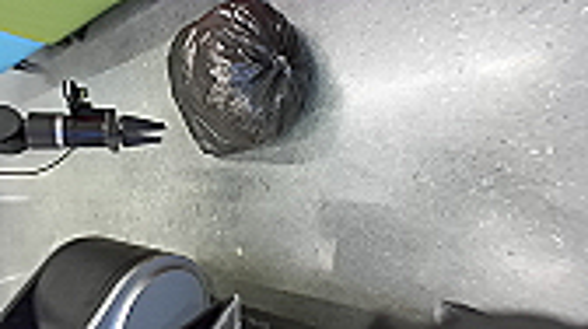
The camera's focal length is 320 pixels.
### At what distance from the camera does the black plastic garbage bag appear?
53.5 centimeters

